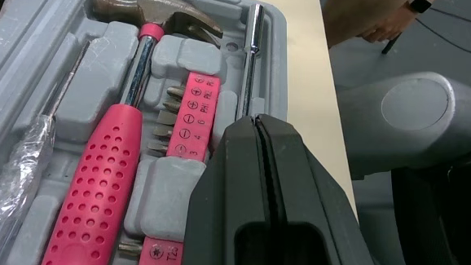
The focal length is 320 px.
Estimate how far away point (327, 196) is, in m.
0.06
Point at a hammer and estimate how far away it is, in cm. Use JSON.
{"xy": [155, 6], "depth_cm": 17.4}
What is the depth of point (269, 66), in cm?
17.1
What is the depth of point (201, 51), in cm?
16.1
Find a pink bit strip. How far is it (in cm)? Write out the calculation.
Location: (189, 115)
Opposite edges: (177, 112), (212, 121)
Size in the image = sqrt((212 - 177)^2 + (121 - 112)^2) = 36 px
True size ≈ 1.6 cm
Distance = focal length * true size / size in the image = 320 * 1.6 / 36 = 14.2 cm
